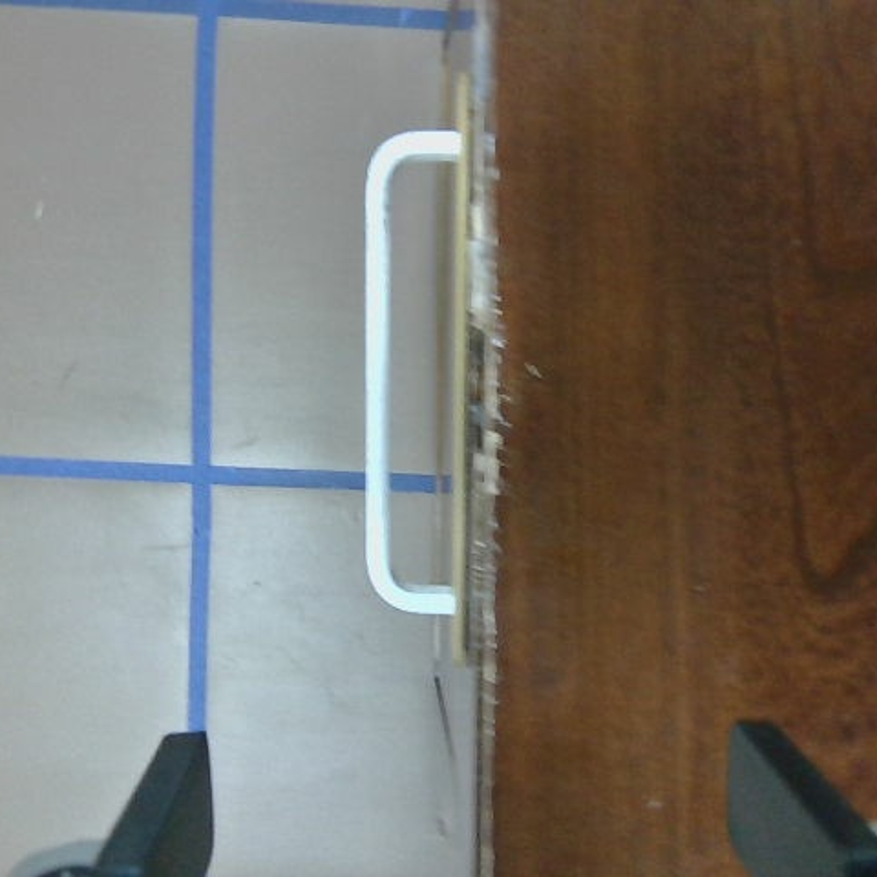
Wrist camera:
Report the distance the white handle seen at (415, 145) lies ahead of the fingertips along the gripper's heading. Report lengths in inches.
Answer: 7.2 inches
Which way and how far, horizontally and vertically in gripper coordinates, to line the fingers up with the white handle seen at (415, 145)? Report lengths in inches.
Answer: Left 0.3 inches and up 6.0 inches
